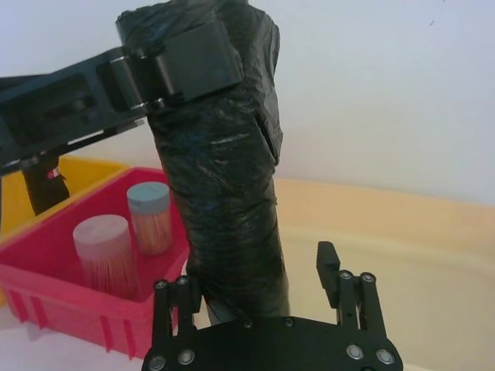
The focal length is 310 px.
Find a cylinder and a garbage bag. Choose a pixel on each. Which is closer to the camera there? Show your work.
Cylinder: at (148, 199), depth ≈ 35.3 cm
Garbage bag: at (227, 210), depth ≈ 14.0 cm
Depths: 14.0 < 35.3
Closer to the camera: garbage bag
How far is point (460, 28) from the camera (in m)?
0.364
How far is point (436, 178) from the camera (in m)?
0.433
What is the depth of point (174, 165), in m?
0.132
